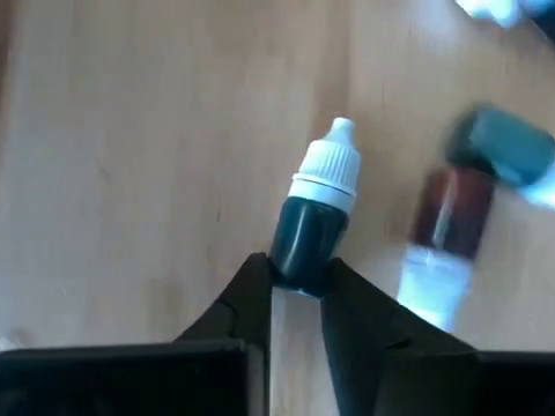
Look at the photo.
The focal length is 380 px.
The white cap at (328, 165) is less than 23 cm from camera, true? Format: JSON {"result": true}
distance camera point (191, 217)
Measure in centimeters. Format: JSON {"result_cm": 11}
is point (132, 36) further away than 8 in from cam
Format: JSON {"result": false}
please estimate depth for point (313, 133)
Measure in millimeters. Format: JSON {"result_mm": 110}
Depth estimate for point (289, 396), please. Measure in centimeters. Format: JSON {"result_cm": 11}
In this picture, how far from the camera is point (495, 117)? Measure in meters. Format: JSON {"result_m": 0.10}
